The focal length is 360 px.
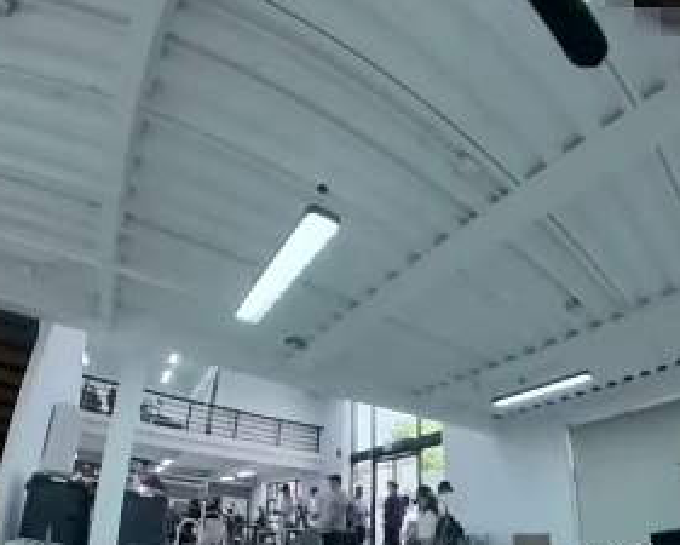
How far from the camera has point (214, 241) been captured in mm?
2379

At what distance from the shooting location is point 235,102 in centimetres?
165.8

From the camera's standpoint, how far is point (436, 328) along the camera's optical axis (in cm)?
314.2

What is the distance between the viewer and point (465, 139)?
5.706 ft

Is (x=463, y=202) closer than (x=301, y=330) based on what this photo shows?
Yes

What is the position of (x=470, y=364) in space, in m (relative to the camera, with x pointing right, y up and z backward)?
(1.417, -0.941, -3.705)

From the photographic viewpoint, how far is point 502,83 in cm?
151.5

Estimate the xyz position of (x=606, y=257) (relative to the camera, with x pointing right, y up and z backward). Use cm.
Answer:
(180.9, 19.8, -224.1)

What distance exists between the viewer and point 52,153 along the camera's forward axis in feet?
5.828

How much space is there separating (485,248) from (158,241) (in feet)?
6.717

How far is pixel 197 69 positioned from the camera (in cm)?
152.5

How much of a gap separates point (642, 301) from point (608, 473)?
2735 millimetres

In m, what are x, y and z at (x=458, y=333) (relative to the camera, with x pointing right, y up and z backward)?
(1.075, -0.514, -3.189)

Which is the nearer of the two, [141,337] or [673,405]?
[141,337]

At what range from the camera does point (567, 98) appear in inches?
59.33

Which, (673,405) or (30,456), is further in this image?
(673,405)

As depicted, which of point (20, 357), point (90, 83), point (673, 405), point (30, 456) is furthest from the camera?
point (673, 405)

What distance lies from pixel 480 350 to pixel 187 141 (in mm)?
3025

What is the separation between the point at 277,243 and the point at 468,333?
187.3 centimetres

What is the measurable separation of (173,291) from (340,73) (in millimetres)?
2078

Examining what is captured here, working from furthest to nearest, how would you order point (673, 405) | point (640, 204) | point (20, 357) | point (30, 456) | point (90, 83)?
1. point (673, 405)
2. point (20, 357)
3. point (30, 456)
4. point (640, 204)
5. point (90, 83)

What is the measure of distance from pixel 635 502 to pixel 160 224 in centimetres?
573.7

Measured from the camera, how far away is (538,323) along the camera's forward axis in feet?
9.702
